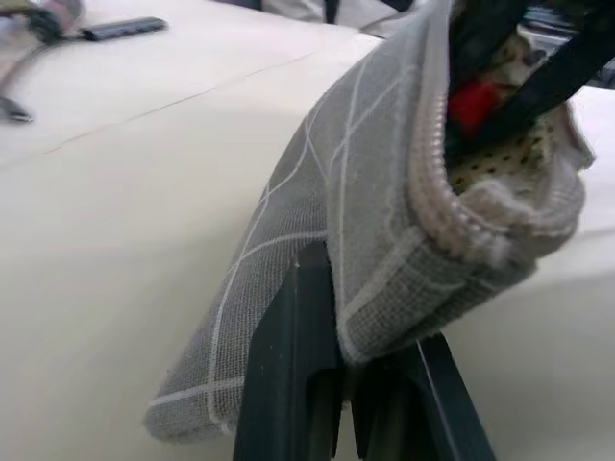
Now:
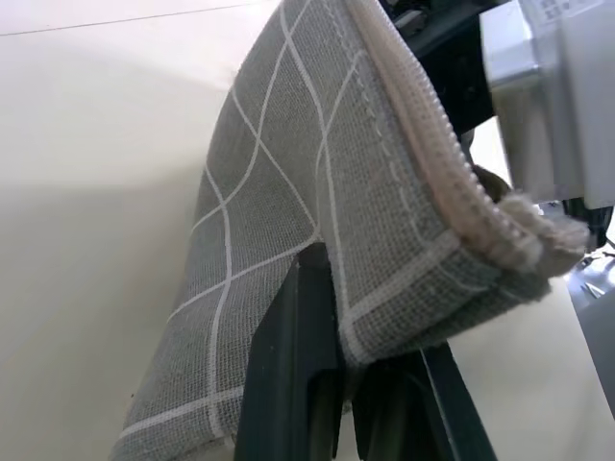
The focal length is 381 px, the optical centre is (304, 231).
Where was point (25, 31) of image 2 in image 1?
[138, 112]
